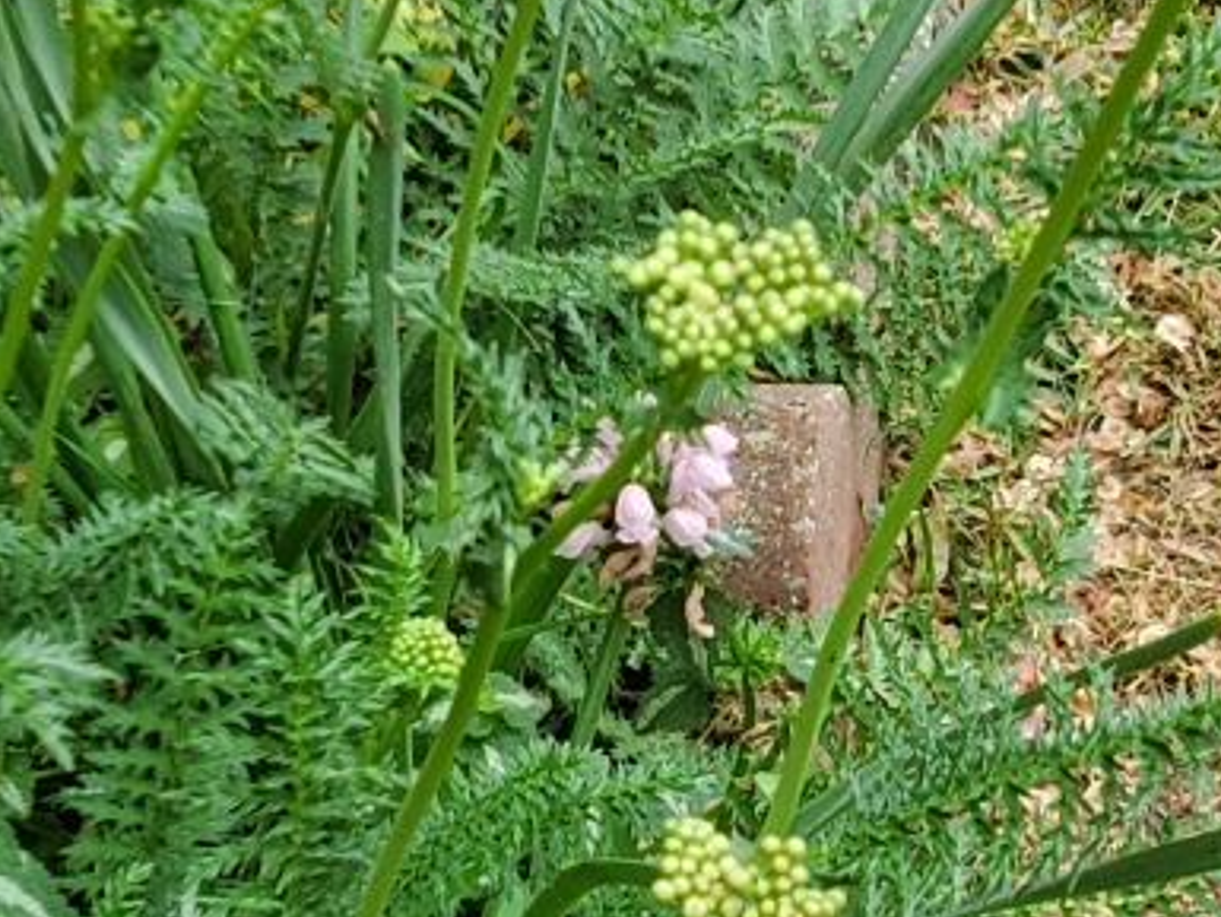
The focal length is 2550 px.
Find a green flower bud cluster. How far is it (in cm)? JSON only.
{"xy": [731, 290], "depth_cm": 62.3}
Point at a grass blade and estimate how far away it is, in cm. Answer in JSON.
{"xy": [911, 7], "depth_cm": 94.2}
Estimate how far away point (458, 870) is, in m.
0.885
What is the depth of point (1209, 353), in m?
1.473
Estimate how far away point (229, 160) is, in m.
1.044
